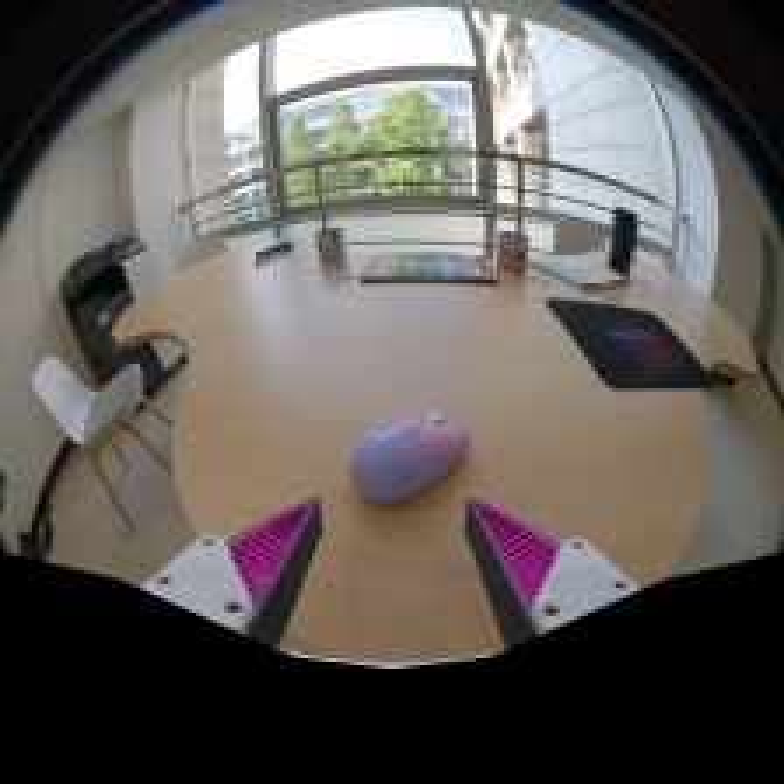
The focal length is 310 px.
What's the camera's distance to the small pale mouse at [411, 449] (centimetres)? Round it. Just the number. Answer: 22
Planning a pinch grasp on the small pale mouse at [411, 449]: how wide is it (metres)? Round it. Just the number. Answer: 0.06
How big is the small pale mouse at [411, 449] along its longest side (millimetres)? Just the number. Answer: 89
